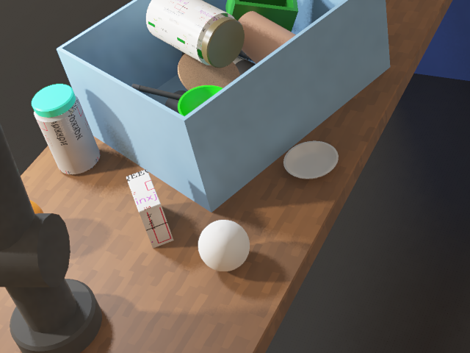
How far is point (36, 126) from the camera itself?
9.839ft

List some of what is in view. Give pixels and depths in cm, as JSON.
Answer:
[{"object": "box", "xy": [150, 208], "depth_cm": 107.1}]

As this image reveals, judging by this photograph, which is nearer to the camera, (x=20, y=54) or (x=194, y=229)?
(x=194, y=229)

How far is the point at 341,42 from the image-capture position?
1.20 metres

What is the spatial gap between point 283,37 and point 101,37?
28.5cm

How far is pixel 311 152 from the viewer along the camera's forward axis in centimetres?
119.2

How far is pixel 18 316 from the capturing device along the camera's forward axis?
3.370 ft

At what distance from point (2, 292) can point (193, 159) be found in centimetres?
32.1

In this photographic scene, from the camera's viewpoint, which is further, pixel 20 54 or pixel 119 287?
pixel 20 54

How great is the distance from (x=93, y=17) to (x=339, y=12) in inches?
98.42

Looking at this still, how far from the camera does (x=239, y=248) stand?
3.360 ft

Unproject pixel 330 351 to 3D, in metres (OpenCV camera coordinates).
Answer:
(0.242, 0.443, 2.061)

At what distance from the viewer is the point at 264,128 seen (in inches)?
45.34

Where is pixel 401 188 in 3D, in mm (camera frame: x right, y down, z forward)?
(497, 36, 2425)

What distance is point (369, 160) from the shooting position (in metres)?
2.54

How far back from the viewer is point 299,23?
141.5 cm

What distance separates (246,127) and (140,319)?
0.980 ft
